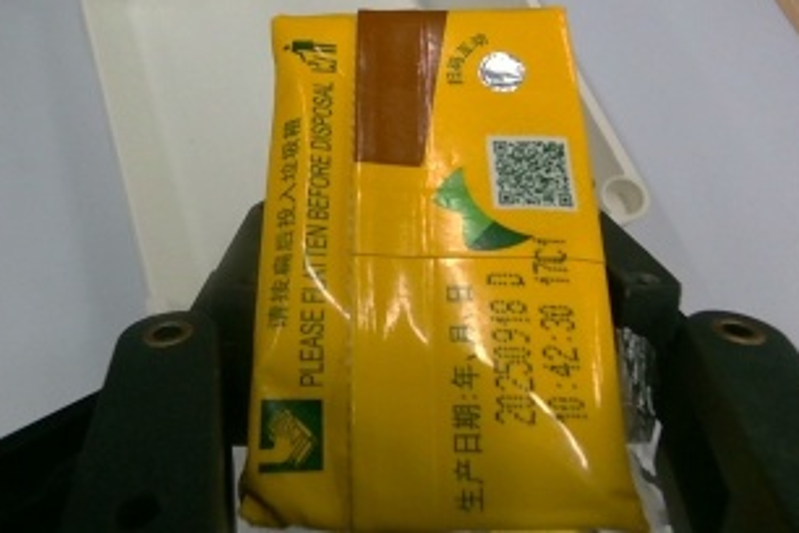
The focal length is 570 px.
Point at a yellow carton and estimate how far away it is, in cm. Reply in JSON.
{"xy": [437, 421], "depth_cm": 6.8}
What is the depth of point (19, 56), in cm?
33.9
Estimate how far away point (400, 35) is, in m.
0.09
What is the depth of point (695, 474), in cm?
6.8
